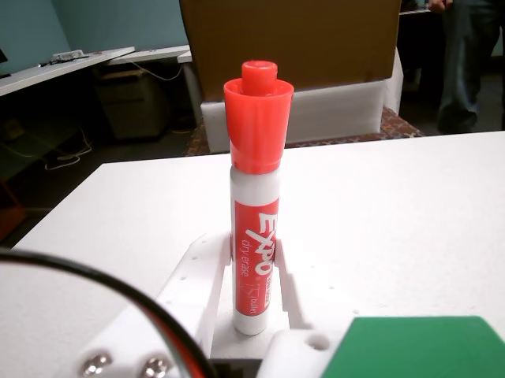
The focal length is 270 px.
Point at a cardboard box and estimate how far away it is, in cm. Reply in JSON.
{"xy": [325, 43], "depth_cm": 52.4}
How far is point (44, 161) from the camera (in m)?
2.088
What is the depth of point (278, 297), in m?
0.149
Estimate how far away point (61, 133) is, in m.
2.281
